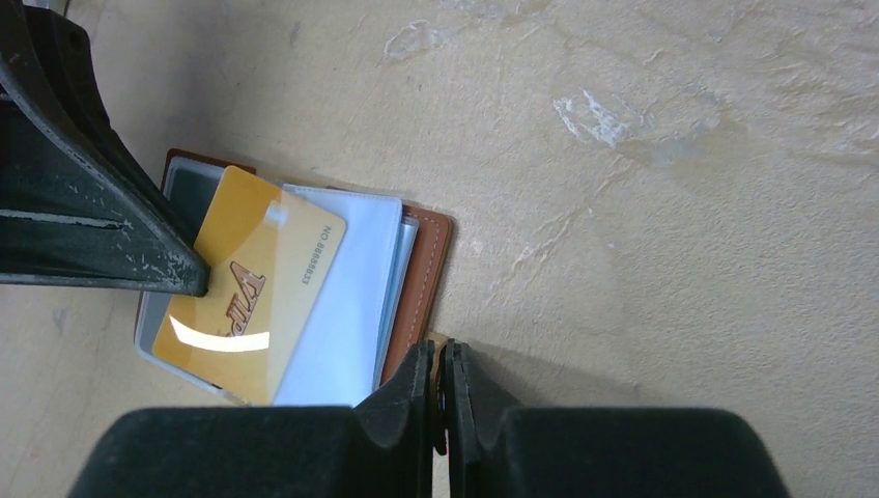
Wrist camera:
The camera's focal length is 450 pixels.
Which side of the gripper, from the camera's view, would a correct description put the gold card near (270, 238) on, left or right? left
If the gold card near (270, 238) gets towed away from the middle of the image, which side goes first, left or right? left
